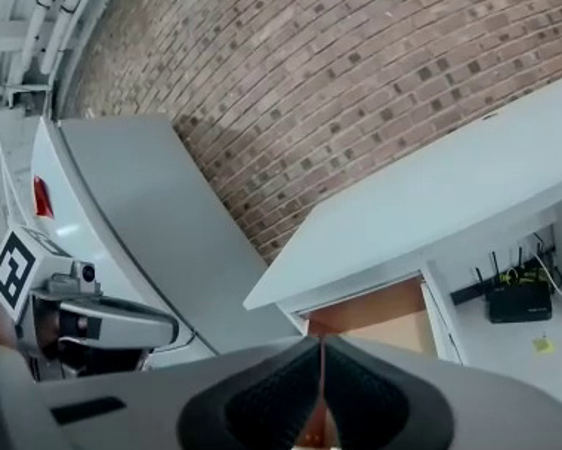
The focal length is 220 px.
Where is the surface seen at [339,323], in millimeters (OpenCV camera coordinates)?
(135, 239, 499)

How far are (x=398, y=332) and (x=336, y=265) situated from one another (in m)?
0.245

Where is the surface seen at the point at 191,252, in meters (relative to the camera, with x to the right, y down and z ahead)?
(-0.327, 0.099, 0.804)

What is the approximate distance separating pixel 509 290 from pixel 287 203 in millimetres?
1051

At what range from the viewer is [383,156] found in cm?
75.3

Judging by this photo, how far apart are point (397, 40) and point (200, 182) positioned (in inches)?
38.13

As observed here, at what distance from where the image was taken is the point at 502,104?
49.3 cm

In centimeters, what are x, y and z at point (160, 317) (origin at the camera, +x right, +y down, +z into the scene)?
(-10.8, 8.0, 18.3)

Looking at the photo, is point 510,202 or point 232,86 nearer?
point 510,202

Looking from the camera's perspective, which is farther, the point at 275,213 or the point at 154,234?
the point at 275,213

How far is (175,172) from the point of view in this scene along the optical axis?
0.899 m

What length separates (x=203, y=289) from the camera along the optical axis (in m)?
0.771

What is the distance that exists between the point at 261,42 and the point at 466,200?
920 mm

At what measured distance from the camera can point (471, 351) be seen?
58.9 centimetres

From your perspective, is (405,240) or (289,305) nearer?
(405,240)

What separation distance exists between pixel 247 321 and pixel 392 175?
2.461 ft

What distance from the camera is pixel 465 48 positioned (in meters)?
0.477

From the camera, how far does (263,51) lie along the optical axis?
0.756 meters

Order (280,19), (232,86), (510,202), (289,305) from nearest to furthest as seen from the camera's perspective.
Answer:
(510,202), (289,305), (280,19), (232,86)

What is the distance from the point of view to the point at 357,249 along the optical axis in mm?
358

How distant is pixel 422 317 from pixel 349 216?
11.52 inches

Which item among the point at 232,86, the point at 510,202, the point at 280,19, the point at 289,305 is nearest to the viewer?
the point at 510,202

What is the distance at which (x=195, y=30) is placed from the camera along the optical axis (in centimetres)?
81.2
